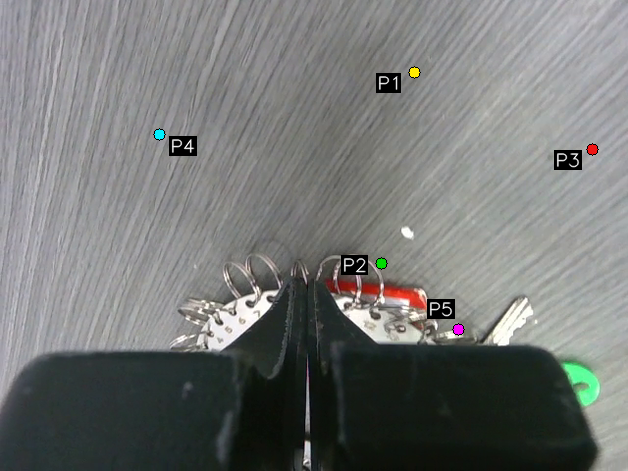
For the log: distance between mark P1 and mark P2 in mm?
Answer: About 71 mm.
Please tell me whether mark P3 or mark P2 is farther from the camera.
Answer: Mark P2.
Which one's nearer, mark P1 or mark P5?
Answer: Mark P1.
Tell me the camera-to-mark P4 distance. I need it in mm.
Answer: About 147 mm.
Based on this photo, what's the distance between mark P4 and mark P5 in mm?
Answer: About 144 mm.
